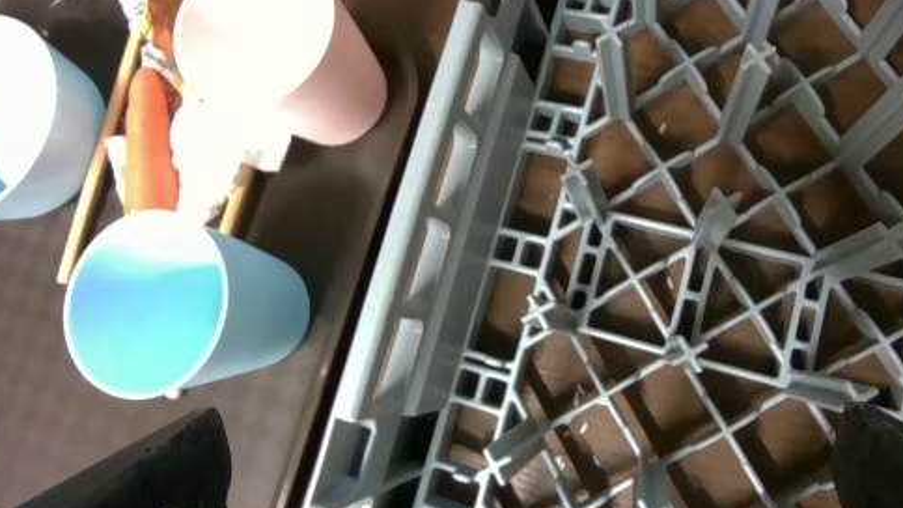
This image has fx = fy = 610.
Query: If the robot shifts sideways to the camera's right, does it go toward or away from the orange carrot?
Result: away from
Query: Suppose the light-blue cup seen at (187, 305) gets flicked horizontally so it leaves the picture as soon as possible. Does it go right or left?
Result: left
Query: Cropping away the lower part of the picture bit by bit, which of the light-blue cup or the orange carrot is the last to remain?
Result: the orange carrot
Query: When listing objects in order starting from the image's left edge, does the light-blue cup come before or after the gripper?
Result: before
